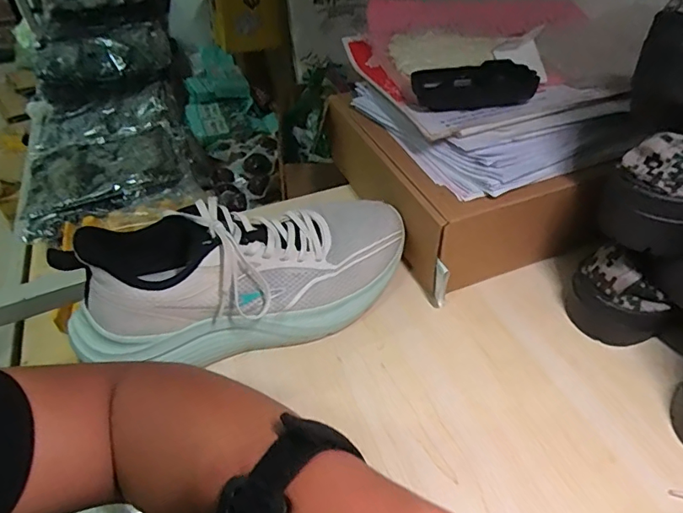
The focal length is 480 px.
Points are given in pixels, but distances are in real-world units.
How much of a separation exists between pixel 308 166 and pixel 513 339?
1.389 feet

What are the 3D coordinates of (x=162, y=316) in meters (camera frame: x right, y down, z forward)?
(-0.130, 0.044, 0.351)

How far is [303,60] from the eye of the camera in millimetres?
1068

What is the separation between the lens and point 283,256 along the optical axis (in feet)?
1.29

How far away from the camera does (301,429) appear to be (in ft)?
0.73

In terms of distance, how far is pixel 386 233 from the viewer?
0.42 meters

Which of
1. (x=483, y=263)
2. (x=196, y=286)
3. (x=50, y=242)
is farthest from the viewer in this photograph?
(x=50, y=242)

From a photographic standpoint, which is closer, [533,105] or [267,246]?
[267,246]

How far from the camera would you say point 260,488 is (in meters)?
0.20

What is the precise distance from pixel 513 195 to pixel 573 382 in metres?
0.16

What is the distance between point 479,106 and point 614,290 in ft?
0.68

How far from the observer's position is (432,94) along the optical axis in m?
0.46

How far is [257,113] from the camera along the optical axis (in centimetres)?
139.8

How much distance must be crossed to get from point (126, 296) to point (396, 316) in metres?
0.22

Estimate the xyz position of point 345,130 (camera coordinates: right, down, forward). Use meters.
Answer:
(0.004, -0.143, 0.547)

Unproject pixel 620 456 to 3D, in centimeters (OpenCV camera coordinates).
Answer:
(18.9, 13.5, 32.6)

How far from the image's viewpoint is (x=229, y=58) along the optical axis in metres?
1.40

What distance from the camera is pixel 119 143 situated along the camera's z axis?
3.872ft

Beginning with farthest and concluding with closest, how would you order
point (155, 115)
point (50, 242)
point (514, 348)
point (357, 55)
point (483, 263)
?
1. point (155, 115)
2. point (50, 242)
3. point (357, 55)
4. point (483, 263)
5. point (514, 348)

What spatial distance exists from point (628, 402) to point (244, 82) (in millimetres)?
1346

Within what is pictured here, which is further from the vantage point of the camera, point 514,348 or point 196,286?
point 514,348

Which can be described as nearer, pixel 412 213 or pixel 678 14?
pixel 678 14

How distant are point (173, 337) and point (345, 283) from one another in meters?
0.14
